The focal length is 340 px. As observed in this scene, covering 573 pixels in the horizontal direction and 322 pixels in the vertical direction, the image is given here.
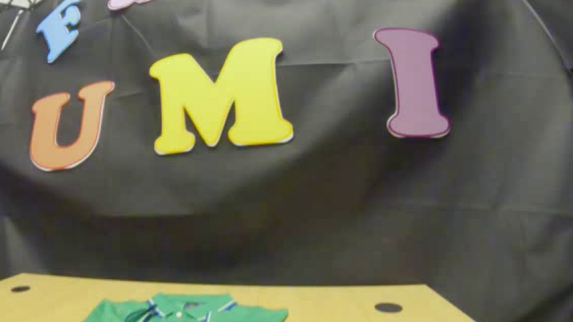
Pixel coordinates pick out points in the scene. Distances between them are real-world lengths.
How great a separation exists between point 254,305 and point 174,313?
0.15 metres

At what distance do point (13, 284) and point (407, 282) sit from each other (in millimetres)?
1015

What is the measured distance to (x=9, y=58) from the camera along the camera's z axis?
0.93m

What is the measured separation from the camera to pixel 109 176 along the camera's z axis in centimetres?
76.3

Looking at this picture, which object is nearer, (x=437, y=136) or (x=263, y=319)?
(x=263, y=319)

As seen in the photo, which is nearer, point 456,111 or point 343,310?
point 343,310

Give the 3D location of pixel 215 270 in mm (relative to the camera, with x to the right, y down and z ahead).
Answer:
(-169, 297, 730)

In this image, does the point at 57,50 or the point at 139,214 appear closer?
the point at 139,214

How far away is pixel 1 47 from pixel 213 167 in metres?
1.21

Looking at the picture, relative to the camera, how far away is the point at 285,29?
0.78 meters

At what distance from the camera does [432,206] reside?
682mm

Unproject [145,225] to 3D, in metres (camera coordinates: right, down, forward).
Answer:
(-0.348, 0.172, 0.739)

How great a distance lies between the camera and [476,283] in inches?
24.08

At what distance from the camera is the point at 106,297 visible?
1.794ft

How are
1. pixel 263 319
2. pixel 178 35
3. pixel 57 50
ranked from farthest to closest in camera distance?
pixel 57 50 > pixel 178 35 > pixel 263 319

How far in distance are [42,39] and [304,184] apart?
1.17 m

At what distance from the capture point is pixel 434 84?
27.07 inches

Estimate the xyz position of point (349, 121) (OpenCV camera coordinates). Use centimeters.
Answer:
(13.6, -10.1, 70.3)

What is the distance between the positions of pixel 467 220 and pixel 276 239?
449 millimetres

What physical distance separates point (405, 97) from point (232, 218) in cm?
50.6

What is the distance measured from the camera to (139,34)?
0.87 metres

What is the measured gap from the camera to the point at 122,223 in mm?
742

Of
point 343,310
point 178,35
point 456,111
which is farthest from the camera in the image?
point 178,35
